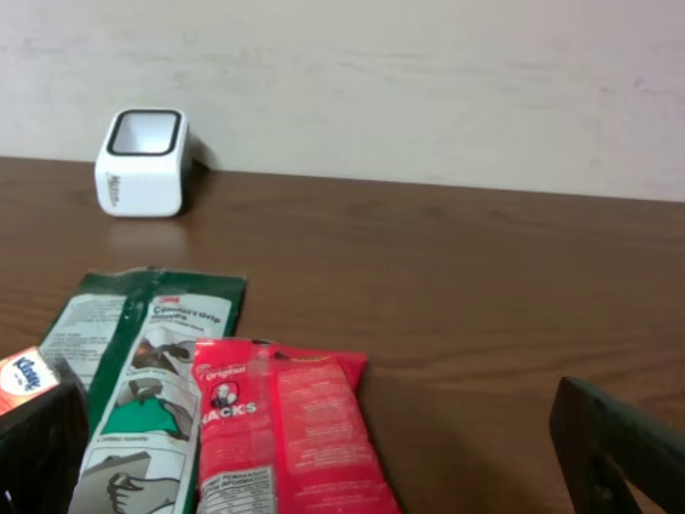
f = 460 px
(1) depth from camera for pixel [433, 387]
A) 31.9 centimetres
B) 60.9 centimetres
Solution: A)
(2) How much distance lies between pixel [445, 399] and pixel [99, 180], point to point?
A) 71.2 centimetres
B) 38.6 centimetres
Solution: B)
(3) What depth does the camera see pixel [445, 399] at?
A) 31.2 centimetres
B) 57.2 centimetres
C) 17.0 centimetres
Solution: A)
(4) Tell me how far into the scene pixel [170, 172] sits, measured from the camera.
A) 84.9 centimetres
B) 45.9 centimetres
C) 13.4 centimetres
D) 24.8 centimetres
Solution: B)
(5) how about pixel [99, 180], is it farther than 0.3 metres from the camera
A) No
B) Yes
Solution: B)
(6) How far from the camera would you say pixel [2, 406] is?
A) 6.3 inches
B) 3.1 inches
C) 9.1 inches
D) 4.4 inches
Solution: C)
